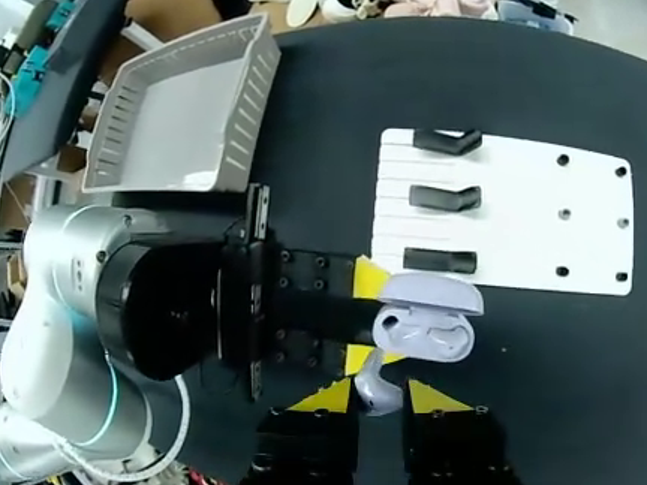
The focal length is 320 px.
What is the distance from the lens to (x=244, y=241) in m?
0.175

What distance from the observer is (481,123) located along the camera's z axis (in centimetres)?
30.0

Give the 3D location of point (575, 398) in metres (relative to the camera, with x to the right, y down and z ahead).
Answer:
(0.275, 0.176, 0.236)

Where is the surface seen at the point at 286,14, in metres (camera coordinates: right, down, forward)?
(-0.130, -0.618, 0.695)

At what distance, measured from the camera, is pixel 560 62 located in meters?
0.267

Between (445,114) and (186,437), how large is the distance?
597 mm

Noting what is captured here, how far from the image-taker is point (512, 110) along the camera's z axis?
28.8cm

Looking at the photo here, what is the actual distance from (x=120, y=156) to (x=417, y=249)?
54.7cm

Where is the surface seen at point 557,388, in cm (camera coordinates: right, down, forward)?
(24.9, 16.0, 24.7)

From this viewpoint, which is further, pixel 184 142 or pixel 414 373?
pixel 184 142

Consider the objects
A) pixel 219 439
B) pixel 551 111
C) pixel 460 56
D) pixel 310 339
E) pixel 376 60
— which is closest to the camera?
pixel 310 339

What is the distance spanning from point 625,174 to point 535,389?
0.884 ft

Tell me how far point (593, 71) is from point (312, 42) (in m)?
0.387

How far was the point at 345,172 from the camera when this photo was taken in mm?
349

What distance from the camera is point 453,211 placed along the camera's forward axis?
0.973 ft

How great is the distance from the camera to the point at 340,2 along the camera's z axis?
23.05 inches

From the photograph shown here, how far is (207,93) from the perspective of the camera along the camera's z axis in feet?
1.445

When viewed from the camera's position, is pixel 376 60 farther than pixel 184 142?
No

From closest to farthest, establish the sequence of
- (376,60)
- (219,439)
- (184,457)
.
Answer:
(376,60), (219,439), (184,457)

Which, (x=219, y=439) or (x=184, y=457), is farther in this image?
(x=184, y=457)

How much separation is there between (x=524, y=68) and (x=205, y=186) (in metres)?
0.395

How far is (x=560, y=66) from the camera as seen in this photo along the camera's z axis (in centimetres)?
26.7

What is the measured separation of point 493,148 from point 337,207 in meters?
0.182
